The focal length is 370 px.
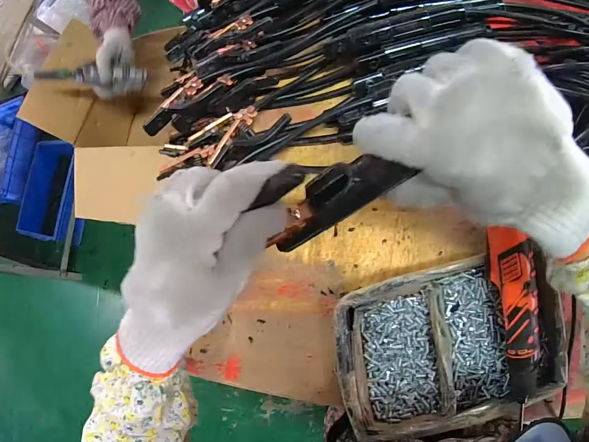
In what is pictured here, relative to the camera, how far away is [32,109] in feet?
2.112

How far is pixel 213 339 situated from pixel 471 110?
1.361ft

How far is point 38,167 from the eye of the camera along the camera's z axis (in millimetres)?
1485

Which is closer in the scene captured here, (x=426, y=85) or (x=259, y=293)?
(x=426, y=85)

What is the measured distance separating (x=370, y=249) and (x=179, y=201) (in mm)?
281

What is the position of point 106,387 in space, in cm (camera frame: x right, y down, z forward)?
(-13.6, 12.5, 23.2)

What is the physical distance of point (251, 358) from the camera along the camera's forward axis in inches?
17.69

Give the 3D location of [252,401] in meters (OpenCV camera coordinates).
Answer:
(-0.131, 0.631, 1.195)

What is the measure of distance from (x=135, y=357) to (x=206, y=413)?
1.165 meters

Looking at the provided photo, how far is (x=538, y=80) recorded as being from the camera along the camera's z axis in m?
0.160

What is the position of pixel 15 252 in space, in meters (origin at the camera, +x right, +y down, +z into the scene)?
(-1.486, 0.160, 1.585)

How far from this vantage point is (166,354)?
0.742 feet

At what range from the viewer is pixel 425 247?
430 millimetres

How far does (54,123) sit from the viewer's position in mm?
689

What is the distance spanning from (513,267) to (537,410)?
8.64 inches

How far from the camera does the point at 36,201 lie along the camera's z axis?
146.5 centimetres

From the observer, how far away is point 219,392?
4.101 ft

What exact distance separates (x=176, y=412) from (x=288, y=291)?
0.226 m

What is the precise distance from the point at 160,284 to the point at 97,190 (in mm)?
625
